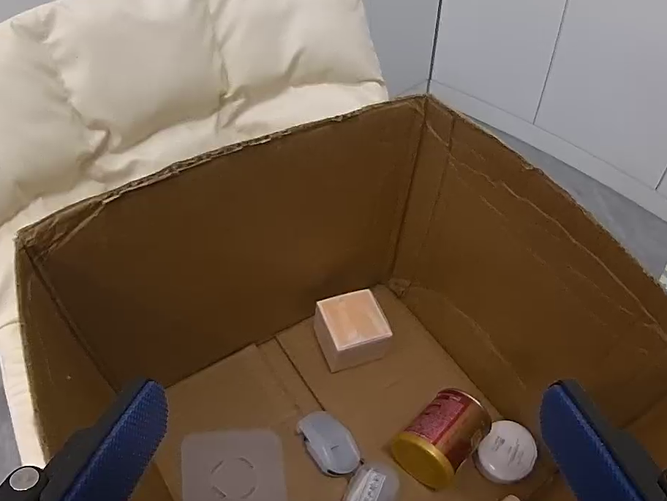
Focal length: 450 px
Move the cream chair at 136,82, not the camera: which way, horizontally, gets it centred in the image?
right
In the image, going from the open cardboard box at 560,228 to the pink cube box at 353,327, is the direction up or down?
down
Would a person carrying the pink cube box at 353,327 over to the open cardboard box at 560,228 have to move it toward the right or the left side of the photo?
right
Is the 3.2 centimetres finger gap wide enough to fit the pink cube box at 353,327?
no
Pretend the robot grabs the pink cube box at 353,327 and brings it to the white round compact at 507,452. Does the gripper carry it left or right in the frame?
right
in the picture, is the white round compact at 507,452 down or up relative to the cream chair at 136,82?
down
